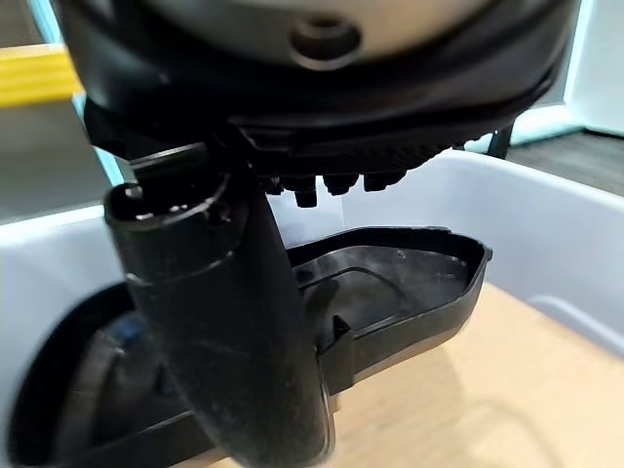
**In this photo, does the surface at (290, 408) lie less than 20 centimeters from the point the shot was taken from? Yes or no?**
yes

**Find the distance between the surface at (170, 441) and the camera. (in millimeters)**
About 122 millimeters.

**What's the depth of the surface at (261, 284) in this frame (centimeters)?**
The depth is 6.2 centimeters.

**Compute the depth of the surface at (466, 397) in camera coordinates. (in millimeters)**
It's roughly 132 millimeters from the lens.

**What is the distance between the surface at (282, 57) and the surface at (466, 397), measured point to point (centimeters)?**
They're about 15.0 centimeters apart.

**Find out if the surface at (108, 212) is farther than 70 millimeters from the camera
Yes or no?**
no

